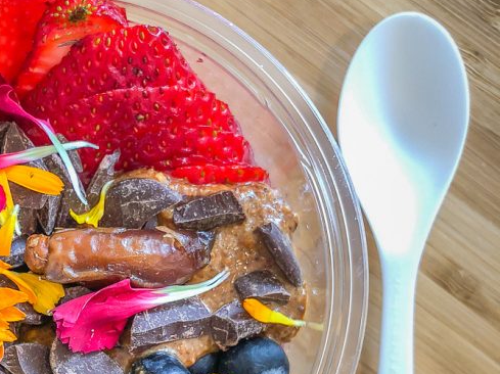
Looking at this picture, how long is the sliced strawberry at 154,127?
around 0.044 metres
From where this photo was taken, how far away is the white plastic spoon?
around 0.293 metres
